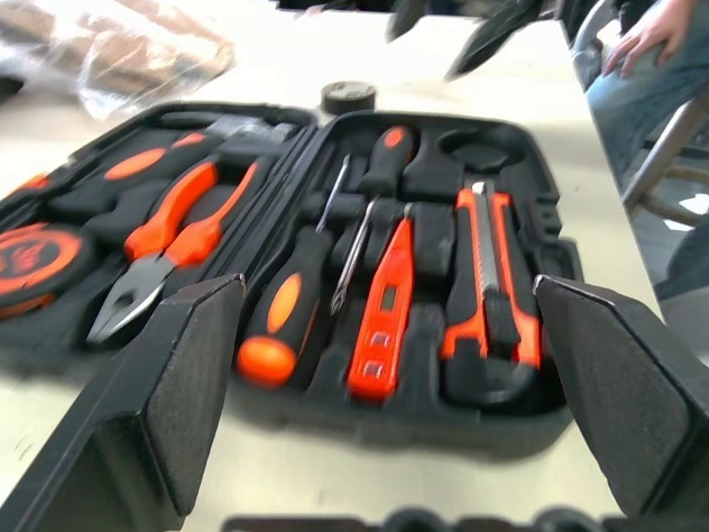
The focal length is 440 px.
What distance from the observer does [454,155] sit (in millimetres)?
296

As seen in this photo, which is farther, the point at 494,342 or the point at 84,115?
the point at 84,115

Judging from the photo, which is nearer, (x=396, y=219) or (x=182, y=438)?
(x=182, y=438)

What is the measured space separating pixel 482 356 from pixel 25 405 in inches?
7.36

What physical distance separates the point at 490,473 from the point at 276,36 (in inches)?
22.97

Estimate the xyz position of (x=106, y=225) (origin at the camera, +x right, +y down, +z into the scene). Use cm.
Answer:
(-13.1, -2.2, 23.2)

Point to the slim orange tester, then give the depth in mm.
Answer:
(383, 306), 187 mm

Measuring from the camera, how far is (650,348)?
0.219 feet

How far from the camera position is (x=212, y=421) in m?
0.080

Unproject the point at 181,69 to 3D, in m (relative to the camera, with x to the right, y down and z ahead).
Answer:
(-0.174, -0.198, 0.441)

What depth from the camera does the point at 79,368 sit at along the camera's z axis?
0.171 m

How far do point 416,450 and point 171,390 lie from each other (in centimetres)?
12.1

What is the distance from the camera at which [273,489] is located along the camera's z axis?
154 mm

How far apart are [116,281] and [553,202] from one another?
0.220 metres

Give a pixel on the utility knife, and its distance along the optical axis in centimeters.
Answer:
[490, 282], 19.7 centimeters

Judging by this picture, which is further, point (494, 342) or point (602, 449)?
point (494, 342)

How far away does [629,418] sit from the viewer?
0.069 metres

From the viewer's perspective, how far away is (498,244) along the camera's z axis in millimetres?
217

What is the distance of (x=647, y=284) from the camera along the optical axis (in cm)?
22.5
